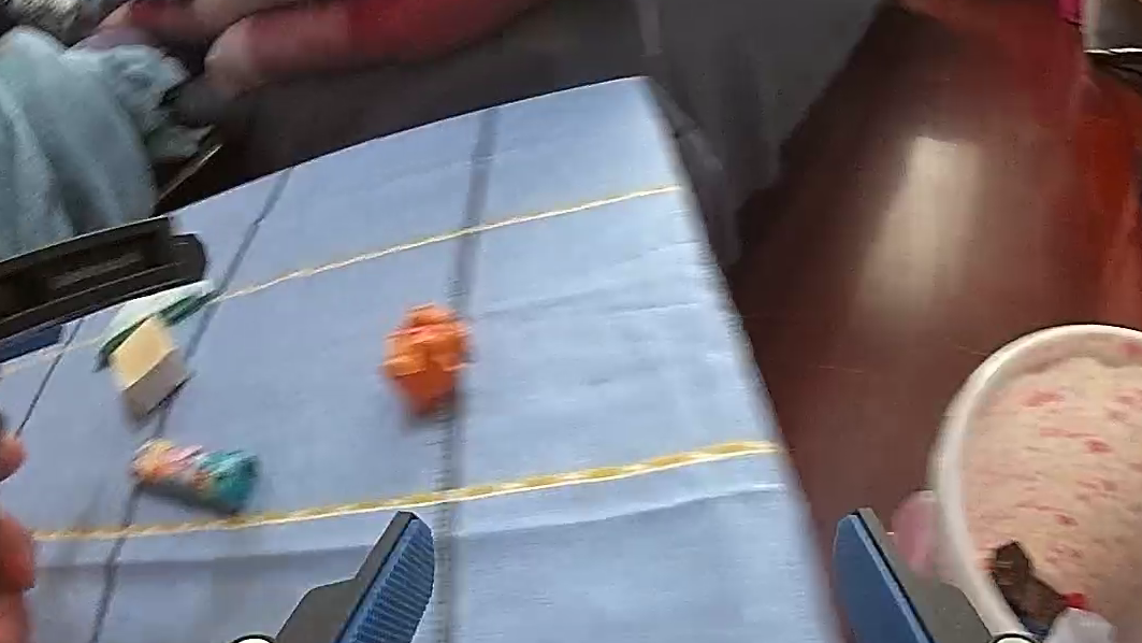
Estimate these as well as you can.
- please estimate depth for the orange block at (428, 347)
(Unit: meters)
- 0.234 meters
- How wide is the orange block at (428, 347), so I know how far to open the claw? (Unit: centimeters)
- 3.4 centimeters
